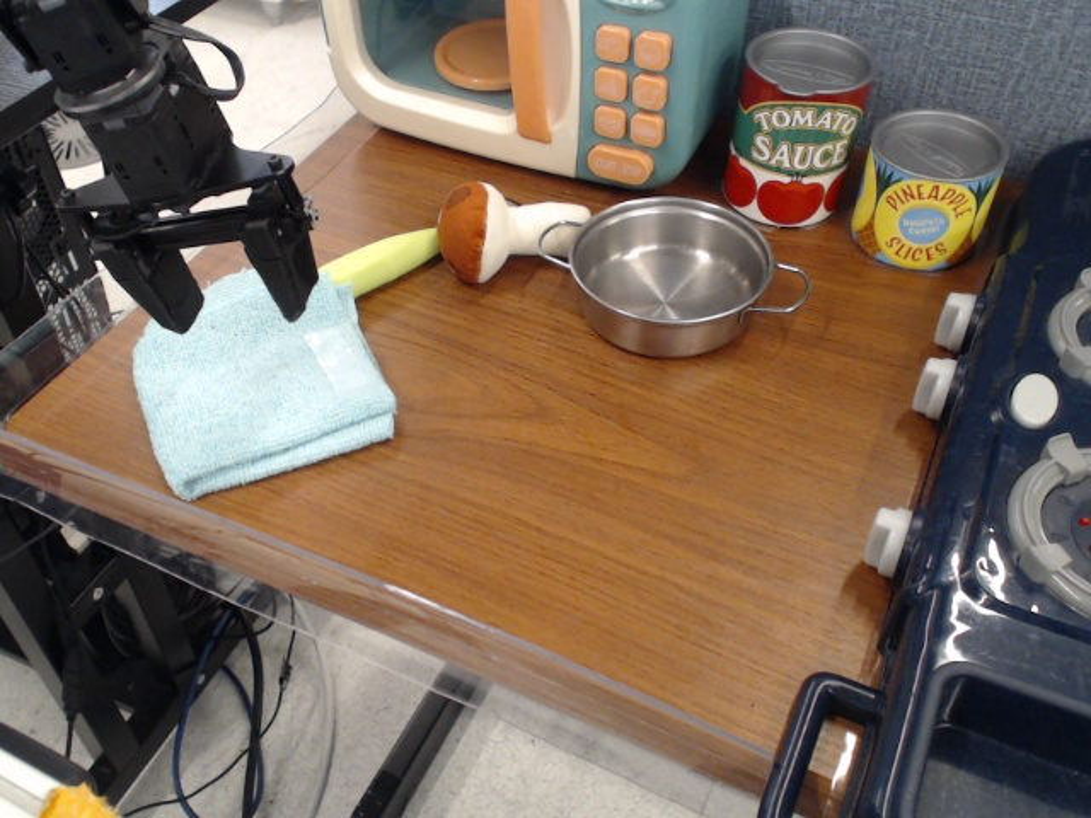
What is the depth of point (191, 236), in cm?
41.2
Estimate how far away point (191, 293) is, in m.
0.45
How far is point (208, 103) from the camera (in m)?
0.41
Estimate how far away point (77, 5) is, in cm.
34.0
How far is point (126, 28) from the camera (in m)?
0.36
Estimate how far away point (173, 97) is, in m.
0.38
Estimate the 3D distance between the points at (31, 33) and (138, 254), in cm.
9.6
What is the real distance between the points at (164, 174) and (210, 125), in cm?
3.4
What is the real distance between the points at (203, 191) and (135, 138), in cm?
2.9
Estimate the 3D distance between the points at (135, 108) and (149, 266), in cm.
8.0
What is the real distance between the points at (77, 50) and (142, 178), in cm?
5.1
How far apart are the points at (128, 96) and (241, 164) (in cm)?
4.9
